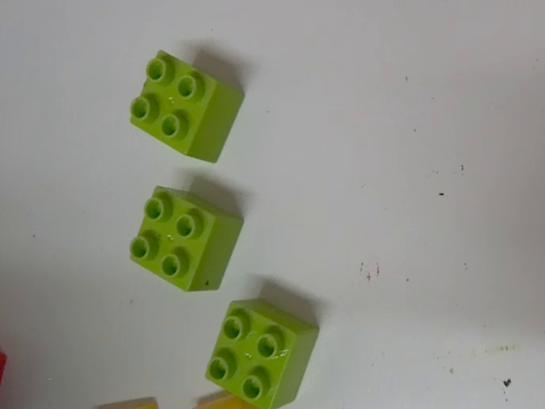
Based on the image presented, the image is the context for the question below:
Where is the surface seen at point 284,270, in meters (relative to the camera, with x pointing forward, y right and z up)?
(0.232, 0.007, -0.027)

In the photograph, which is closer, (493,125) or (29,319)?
(493,125)

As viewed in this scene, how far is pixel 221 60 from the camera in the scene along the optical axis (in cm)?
25.8

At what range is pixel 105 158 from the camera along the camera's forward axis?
283mm

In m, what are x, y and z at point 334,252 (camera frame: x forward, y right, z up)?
(0.222, 0.027, -0.019)

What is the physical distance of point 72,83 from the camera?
297 millimetres

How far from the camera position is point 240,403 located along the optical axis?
0.735ft

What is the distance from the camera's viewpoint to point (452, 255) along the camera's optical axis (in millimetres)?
197

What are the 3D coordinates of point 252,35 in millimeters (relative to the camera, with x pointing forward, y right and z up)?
(252, -5, 67)

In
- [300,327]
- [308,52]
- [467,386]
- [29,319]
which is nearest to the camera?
[467,386]

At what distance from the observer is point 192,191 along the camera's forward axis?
0.851 feet

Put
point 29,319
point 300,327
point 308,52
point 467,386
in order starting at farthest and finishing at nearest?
point 29,319 → point 308,52 → point 300,327 → point 467,386

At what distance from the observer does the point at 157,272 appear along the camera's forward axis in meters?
0.242

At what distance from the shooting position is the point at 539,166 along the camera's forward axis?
18.4cm

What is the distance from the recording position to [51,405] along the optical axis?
28.3 cm

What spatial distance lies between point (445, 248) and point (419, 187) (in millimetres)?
25

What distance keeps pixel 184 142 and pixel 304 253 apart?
6.5cm

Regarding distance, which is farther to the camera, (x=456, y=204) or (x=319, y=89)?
(x=319, y=89)

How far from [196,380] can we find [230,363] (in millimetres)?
39

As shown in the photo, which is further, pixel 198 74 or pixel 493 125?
pixel 198 74

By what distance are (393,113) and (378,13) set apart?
40mm

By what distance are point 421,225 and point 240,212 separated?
81 mm

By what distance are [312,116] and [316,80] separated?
1.4 centimetres
